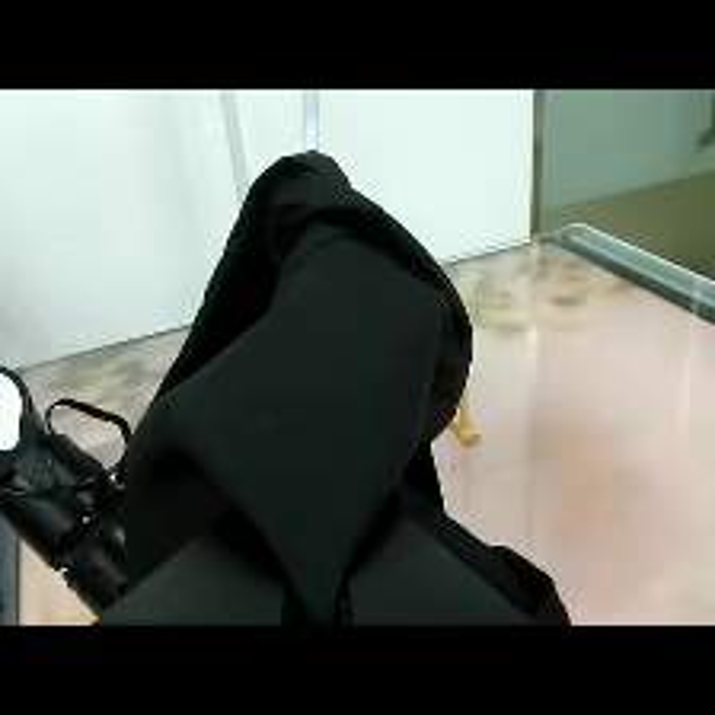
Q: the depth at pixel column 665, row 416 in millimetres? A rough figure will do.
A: 745 mm.
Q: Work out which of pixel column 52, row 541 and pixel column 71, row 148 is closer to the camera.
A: Pixel column 52, row 541.
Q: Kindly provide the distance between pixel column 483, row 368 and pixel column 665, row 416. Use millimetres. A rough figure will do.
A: 209 mm.
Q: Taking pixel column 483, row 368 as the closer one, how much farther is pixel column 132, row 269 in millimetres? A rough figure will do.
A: 236 mm.
